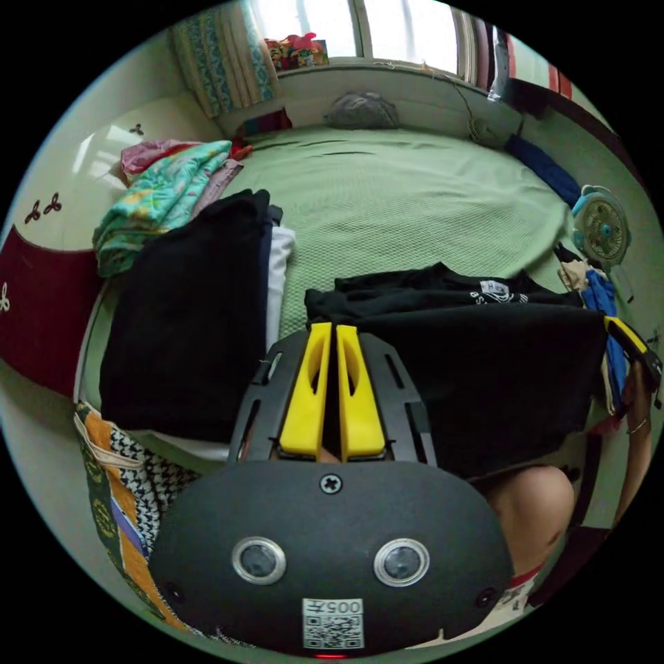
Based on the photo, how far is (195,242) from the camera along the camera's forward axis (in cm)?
22.6

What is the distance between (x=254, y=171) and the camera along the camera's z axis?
0.56 m

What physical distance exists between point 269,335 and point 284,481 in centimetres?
23.1

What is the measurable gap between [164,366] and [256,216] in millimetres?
243

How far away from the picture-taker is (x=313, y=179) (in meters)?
0.45

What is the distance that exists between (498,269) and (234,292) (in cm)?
46.2

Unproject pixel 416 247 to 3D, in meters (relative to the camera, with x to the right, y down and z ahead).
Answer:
(0.150, -0.161, 0.316)

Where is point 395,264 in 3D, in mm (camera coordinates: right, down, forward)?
(103, -120, 305)

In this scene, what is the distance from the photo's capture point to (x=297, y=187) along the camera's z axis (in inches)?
17.22

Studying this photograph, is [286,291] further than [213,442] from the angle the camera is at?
Yes

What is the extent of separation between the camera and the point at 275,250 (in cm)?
28.0

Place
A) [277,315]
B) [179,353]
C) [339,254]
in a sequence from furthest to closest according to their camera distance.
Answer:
1. [339,254]
2. [277,315]
3. [179,353]

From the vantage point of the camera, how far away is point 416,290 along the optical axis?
0.27 meters

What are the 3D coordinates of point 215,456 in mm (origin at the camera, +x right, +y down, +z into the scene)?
(-168, 169, 211)

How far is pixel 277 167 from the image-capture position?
1.763ft

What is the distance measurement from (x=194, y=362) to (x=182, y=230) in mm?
225

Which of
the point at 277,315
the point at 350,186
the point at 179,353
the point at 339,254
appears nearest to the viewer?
the point at 179,353

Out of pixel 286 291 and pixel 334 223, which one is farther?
pixel 334 223

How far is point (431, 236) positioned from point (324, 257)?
8.52 inches

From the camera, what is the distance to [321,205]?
0.38 meters

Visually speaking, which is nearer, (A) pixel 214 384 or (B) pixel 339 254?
(A) pixel 214 384

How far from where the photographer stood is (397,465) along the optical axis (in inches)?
2.03

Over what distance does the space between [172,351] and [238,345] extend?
0.09 meters
